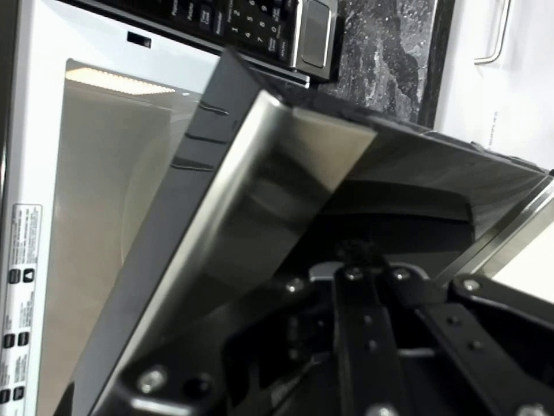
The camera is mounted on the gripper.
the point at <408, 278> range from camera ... 12.5 centimetres
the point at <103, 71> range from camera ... 36.0 centimetres
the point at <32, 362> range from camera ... 36.0 centimetres
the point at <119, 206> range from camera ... 40.3 centimetres
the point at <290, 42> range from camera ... 46.6 centimetres
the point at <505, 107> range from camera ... 62.8 centimetres
